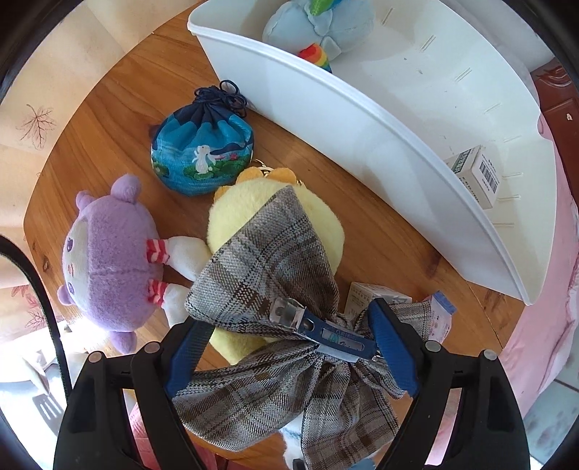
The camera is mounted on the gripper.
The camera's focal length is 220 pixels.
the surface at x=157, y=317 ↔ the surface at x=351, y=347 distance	5.5 in
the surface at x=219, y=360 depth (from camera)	5.8 in
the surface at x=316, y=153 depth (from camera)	5.9 in
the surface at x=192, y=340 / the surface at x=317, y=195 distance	4.6 in
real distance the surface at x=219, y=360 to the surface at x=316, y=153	6.7 in
